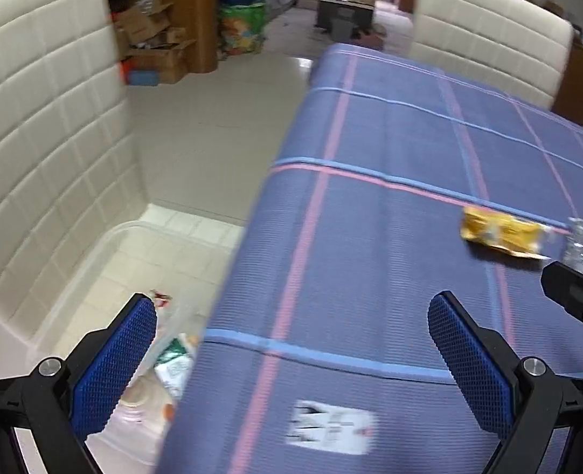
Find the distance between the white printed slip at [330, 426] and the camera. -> It's about 15.2 cm away.
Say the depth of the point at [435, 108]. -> 38.7 cm.
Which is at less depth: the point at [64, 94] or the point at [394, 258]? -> The point at [394, 258] sits closer.
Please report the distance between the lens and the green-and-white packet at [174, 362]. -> It's roughly 40.3 cm from the lens.
